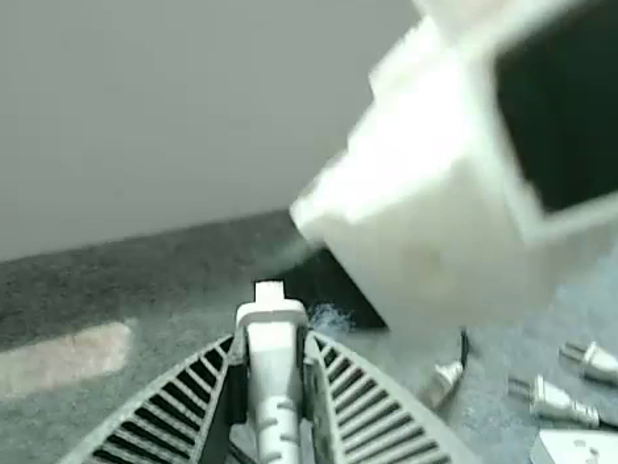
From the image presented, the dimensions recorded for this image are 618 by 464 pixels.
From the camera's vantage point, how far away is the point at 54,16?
380mm

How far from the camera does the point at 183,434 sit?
9.6 cm

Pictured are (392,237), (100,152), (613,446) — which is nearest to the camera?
(392,237)

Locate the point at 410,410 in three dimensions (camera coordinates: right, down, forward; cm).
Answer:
(1.7, 3.0, 9.9)

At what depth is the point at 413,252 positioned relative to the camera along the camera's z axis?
0.427 ft

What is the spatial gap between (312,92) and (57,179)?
0.225 metres

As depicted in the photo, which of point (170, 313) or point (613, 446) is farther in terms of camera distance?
point (170, 313)

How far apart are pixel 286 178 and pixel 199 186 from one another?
3.43 inches

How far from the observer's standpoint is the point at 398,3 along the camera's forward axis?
54.0 cm

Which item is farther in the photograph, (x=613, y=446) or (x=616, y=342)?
(x=616, y=342)

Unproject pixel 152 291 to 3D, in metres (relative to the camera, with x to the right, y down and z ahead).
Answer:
(-0.120, 0.046, 0.451)

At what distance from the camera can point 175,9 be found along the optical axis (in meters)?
0.425

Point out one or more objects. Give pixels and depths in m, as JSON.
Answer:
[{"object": "loose plugs", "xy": [556, 398], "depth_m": 0.373}]

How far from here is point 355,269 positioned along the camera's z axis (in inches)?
5.54

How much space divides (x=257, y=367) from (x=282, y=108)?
409 millimetres

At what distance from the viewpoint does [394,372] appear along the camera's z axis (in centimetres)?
39.0

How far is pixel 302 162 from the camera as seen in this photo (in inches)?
21.62

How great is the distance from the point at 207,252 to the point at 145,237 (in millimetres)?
57
